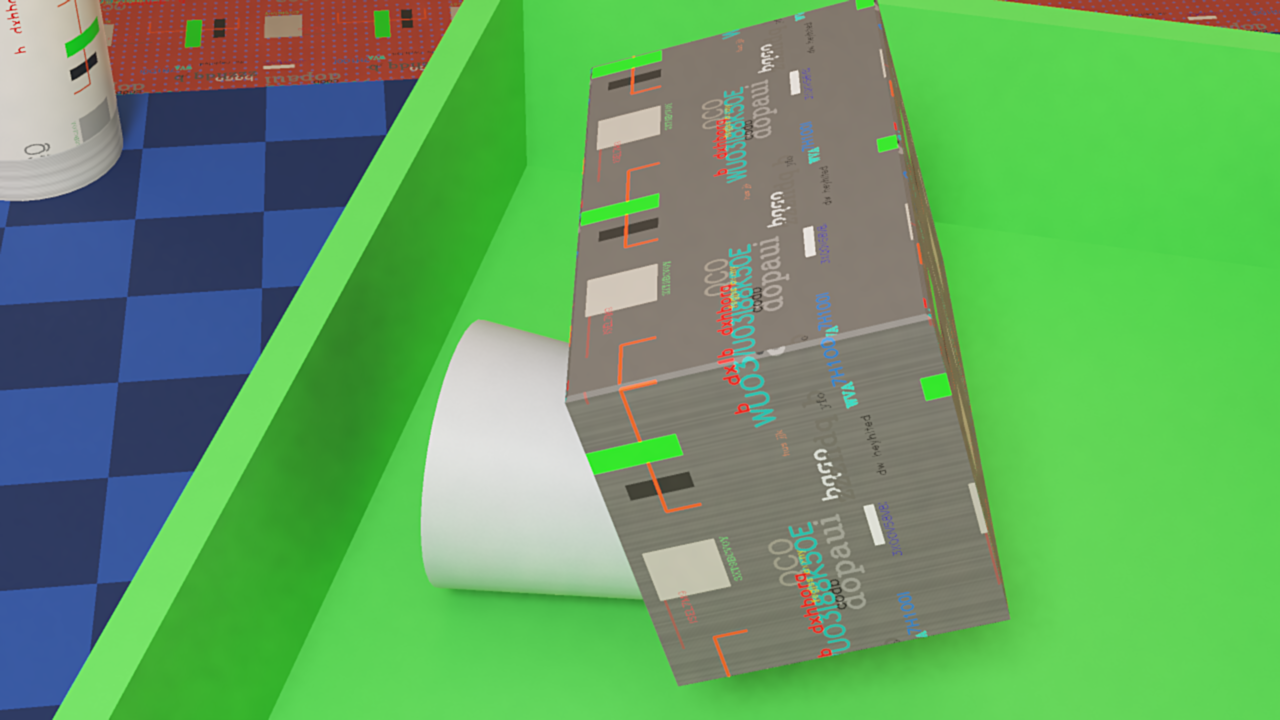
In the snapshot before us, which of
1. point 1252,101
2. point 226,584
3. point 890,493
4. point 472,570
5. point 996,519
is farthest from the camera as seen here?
point 1252,101

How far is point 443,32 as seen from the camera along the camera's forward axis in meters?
2.450

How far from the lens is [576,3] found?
604 millimetres

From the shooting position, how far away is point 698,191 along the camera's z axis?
1.370 feet

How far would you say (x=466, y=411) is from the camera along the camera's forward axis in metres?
0.463

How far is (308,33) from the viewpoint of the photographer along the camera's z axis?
2444 millimetres

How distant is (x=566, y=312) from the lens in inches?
23.16

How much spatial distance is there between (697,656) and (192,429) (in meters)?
0.197

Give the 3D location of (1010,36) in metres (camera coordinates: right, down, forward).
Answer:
(0.104, -0.091, 0.580)

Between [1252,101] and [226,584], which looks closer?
[226,584]

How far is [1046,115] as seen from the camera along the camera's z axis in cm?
59.4

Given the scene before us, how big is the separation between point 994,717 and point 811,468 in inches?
4.84

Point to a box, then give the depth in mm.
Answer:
(775, 352), 366 mm

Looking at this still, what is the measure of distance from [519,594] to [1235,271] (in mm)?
245

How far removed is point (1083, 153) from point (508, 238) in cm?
17.1

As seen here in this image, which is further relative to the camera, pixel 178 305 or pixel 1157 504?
pixel 178 305

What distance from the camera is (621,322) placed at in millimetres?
388

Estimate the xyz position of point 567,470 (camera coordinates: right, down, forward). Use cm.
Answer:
(-1.6, 2.5, 46.0)
